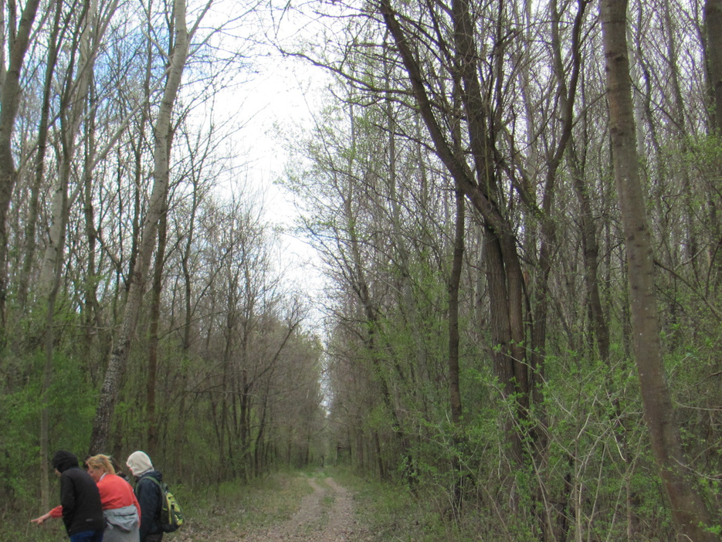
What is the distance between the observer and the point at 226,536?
49.7ft

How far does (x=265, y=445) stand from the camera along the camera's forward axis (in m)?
38.2

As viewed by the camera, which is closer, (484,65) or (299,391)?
(484,65)

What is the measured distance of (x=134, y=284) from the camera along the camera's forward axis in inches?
487

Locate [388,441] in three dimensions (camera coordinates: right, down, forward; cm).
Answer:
(103, 685, 2965)

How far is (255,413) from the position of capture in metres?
36.6

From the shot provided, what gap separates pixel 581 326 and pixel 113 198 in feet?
43.3

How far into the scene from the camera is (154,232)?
12520 millimetres

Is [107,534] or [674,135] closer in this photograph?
[107,534]

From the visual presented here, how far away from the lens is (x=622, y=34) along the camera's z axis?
599 centimetres

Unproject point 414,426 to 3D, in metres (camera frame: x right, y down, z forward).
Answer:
(1.01, 3.06, 14.55)

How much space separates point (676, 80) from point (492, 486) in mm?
7342

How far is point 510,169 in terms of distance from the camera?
9.47 metres

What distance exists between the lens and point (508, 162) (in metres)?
9.86

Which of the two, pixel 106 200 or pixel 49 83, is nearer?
pixel 49 83

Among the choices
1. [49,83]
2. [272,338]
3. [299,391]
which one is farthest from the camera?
[299,391]

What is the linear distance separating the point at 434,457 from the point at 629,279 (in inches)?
344

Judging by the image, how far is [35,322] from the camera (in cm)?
1266

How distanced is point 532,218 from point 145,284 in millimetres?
6715

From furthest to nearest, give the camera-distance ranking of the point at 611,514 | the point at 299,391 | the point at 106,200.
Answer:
the point at 299,391 > the point at 106,200 > the point at 611,514

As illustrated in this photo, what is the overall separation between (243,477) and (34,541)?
1955cm

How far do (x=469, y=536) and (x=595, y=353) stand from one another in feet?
8.92

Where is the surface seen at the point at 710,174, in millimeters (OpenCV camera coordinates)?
(3686, -1014, 8483)
